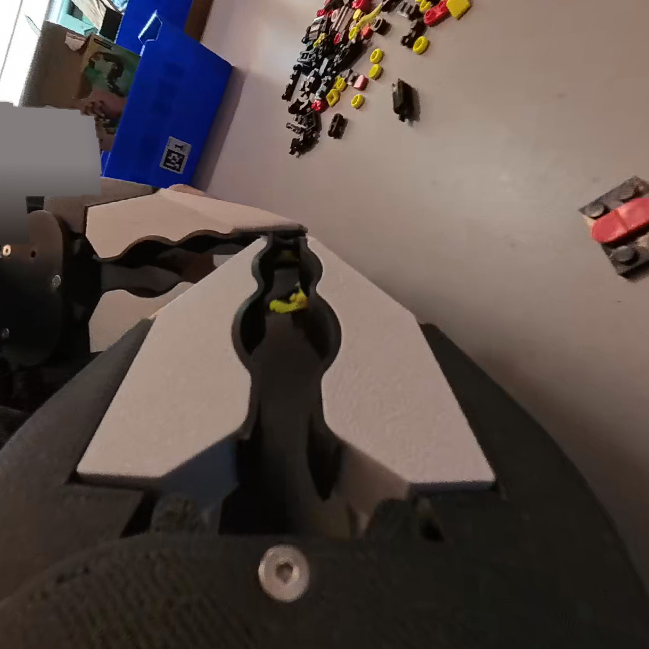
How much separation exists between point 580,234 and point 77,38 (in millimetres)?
679

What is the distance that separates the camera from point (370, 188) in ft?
0.731

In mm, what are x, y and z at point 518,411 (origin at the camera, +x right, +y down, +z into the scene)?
(33, 14, 80)

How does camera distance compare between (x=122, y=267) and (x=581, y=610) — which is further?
(x=122, y=267)

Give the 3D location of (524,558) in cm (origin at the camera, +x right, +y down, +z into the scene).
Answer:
(2.5, 2.9, 6.1)

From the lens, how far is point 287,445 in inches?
9.35

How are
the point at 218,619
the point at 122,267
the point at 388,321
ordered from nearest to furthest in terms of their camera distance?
1. the point at 218,619
2. the point at 388,321
3. the point at 122,267

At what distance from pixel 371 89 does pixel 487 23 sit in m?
0.077

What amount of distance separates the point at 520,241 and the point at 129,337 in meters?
0.129

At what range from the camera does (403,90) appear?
0.676 feet

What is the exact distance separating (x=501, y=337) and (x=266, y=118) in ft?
1.025

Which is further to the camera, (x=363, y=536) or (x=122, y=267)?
(x=122, y=267)

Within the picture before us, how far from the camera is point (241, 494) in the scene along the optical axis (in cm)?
24.8

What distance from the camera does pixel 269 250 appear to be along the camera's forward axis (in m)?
0.121

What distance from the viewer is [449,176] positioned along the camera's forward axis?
182mm

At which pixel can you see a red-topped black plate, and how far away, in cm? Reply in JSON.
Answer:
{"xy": [634, 224], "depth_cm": 11.8}

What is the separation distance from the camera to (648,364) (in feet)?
0.385

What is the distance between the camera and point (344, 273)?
111 mm
